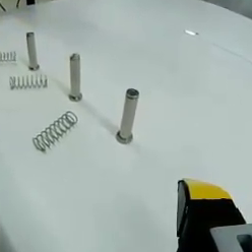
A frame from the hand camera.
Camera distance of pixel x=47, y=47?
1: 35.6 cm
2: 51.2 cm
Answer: 1
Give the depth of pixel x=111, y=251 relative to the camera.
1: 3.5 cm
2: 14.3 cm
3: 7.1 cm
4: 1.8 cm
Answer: 2
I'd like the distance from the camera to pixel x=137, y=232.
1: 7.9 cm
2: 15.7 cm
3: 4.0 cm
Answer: 2
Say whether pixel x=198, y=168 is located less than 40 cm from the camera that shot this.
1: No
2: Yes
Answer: 2
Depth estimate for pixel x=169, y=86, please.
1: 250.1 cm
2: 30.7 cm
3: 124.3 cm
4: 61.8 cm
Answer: 2
